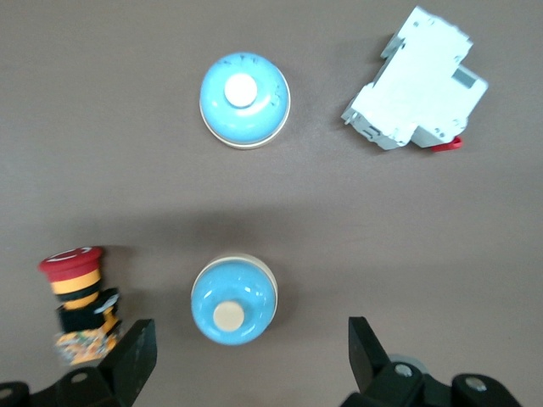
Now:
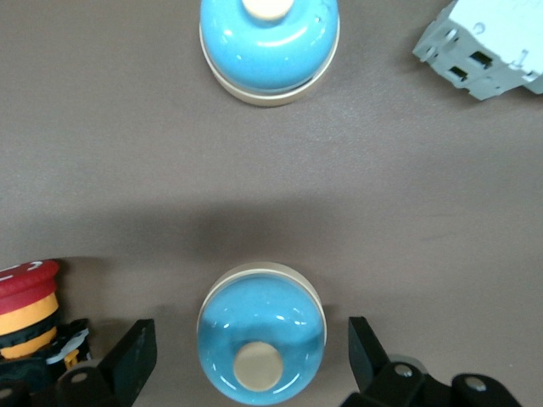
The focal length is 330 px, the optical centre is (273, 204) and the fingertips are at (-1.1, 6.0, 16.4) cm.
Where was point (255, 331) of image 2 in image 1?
[228, 295]
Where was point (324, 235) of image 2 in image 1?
[279, 236]
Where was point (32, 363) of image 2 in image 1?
[85, 312]
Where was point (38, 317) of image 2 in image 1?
[89, 283]
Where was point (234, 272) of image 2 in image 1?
[217, 259]
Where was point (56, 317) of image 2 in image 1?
[99, 284]
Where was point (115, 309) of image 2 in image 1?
[137, 282]
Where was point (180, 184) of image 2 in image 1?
[183, 199]
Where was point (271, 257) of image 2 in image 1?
[244, 249]
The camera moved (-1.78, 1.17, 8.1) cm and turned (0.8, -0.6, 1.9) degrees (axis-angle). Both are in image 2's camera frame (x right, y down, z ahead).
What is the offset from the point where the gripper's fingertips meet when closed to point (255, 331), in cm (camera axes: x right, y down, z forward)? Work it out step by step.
Same point in image 1: (228, 295)
Lens distortion: small
With the camera's turn undone = (228, 295) rotated by (-0.8, 0.6, -1.9) degrees = (234, 301)
Shift in y = 301 - 331 = -30 px
Pixels from centre = 301 - 204 = 97 px
Depth = (focal length * move down - pixels from centre * move ahead) / shift = (330 * 1.17 - 97 * 8.1) / (-30) = (386.1 - 785.7) / (-30) = -399.6 / (-30) = 13.3 cm
Right of the camera = (x - centre x) * depth / focal length = (255 - 273) * 13.3 / 330 = -0.7 cm
Down from the camera = (y - centre y) * depth / focal length = (331 - 204) * 13.3 / 330 = 5.1 cm
From the fingertips = (right, down, depth) - fingertips = (-0.7, 5.1, 13.3) - (-1.1, 6.0, 16.4) = (0.4, -0.9, -3.1) cm
Between the fingers? maybe
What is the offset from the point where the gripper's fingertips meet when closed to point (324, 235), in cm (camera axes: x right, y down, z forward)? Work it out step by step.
Same point in image 1: (279, 236)
Lens distortion: small
With the camera's turn undone = (279, 236) rotated by (-0.8, 0.6, -1.9) degrees = (284, 240)
Shift in x = 284 - 324 = -40 px
Pixels from centre = 284 - 273 = 11 px
Depth = (focal length * move right - pixels from centre * move ahead) / shift = (330 * (-1.78) - 11 * 8.1) / (-40) = (-587.4 - 89.1) / (-40) = -676.5 / (-40) = 16.9 cm
Right of the camera = (x - centre x) * depth / focal length = (324 - 273) * 16.9 / 330 = 2.6 cm
Down from the camera = (y - centre y) * depth / focal length = (235 - 204) * 16.9 / 330 = 1.6 cm
From the fingertips = (right, down, depth) - fingertips = (2.6, 1.6, 16.9) - (-1.1, 6.0, 16.4) = (3.7, -4.4, 0.5) cm
Between the fingers? no
